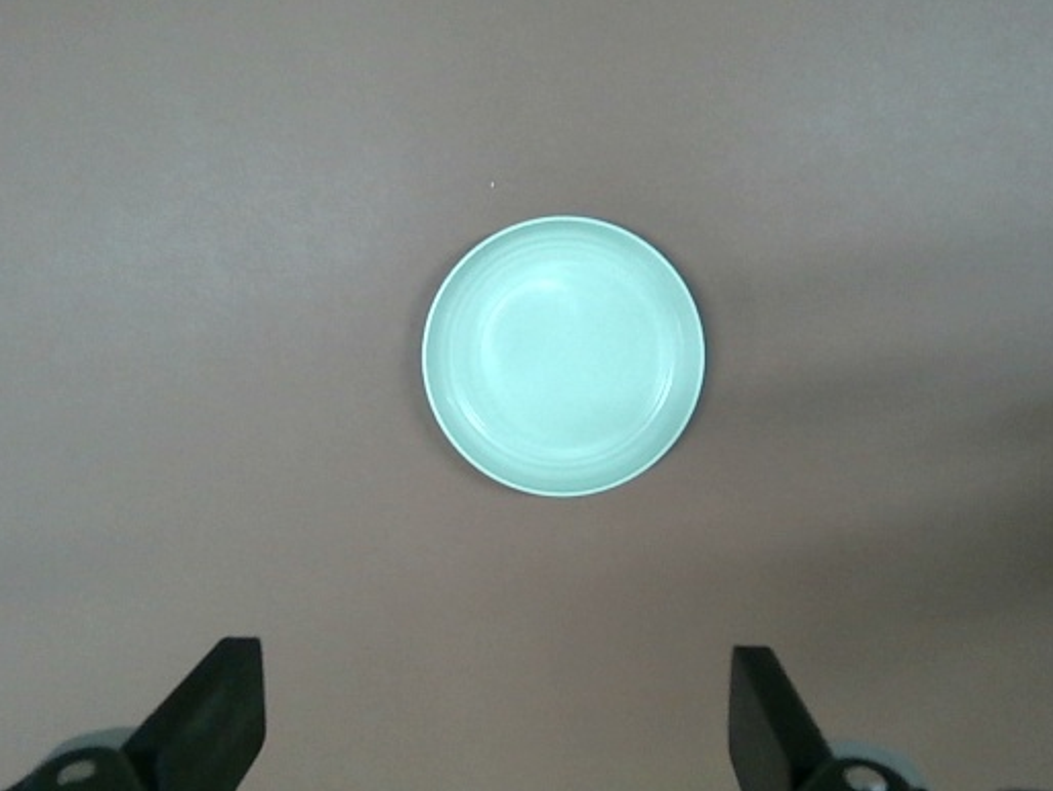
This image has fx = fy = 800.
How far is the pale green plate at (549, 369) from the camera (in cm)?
53.7
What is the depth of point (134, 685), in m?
0.594
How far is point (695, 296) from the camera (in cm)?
53.6
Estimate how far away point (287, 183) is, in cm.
52.7
